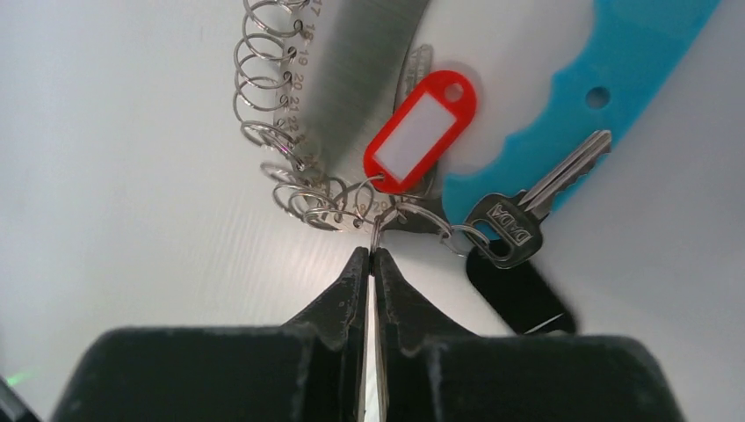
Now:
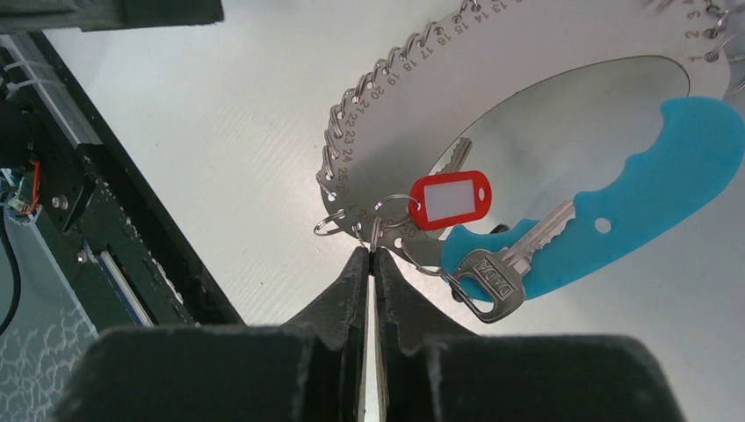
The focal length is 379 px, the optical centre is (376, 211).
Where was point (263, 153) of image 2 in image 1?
out of view
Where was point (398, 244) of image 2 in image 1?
moved
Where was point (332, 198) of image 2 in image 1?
moved
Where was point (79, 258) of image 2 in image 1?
out of view
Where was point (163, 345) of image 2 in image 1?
on the gripper
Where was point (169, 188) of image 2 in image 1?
out of view
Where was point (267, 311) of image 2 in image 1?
out of view
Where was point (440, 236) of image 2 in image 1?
moved
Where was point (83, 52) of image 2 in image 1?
out of view
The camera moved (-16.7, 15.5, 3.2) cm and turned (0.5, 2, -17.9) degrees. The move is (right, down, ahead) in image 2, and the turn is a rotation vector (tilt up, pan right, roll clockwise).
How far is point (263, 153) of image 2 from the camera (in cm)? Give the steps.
Same point in image 1: out of view, so can't triangulate
Depth ~ 25.0 cm
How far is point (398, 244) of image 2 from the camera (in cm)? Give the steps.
Same point in image 1: it moved, so can't triangulate
Depth ~ 14.7 cm
